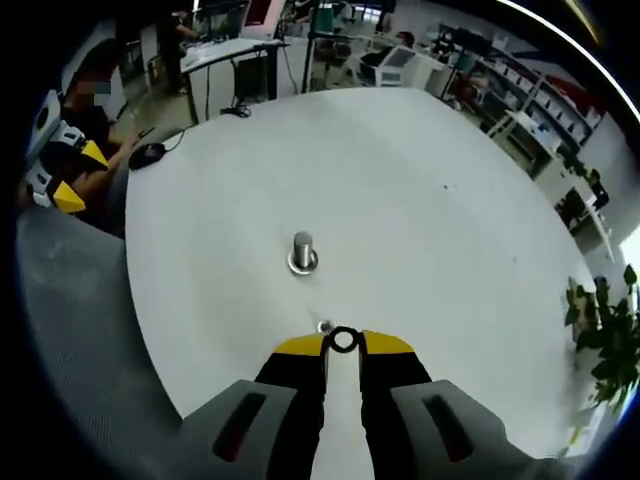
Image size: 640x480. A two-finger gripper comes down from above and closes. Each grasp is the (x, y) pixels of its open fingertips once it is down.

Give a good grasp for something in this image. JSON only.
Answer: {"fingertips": [[299, 229], [310, 278]]}

